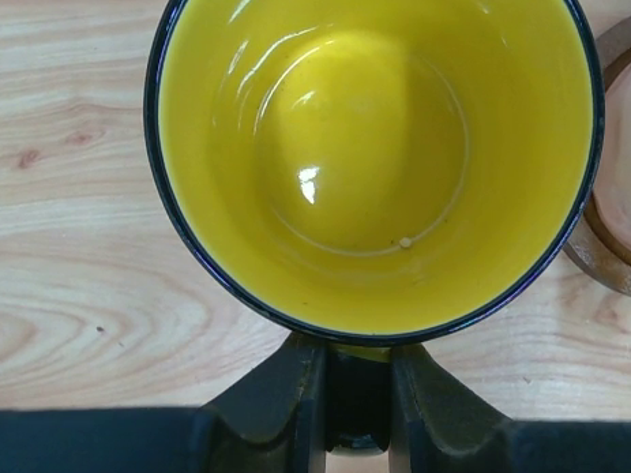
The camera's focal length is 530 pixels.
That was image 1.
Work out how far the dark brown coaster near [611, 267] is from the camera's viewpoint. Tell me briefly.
7.3 inches, roughly.
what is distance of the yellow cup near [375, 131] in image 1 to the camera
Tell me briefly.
Roughly 5.7 inches from the viewpoint.
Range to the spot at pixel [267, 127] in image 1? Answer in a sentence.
The depth is 5.7 inches.
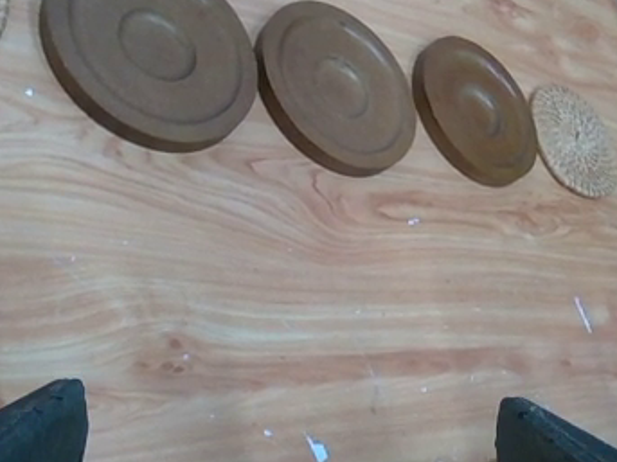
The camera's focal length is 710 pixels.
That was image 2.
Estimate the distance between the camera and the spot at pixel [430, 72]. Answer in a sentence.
That's 18.7 inches.
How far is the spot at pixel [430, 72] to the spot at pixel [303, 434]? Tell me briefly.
~10.4 inches
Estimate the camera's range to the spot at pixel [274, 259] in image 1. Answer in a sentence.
The depth is 5.0 inches.
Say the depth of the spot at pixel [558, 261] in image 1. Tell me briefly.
Maybe 7.7 inches.
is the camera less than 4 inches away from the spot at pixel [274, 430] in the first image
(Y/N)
Y
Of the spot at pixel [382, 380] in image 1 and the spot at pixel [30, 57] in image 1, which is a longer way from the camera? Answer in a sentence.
The spot at pixel [30, 57] in image 1 lies farther out.
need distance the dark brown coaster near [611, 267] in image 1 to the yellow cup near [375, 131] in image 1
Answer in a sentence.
I'd say 4.2 inches.
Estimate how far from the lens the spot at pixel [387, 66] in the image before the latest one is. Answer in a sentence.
It's roughly 5.6 inches from the lens.
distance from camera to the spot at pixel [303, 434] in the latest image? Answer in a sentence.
Its depth is about 12.6 inches.
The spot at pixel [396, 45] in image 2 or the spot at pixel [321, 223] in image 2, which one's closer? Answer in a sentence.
The spot at pixel [321, 223] in image 2 is in front.
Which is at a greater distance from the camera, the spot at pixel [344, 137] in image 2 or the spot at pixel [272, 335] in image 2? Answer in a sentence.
I think the spot at pixel [344, 137] in image 2.
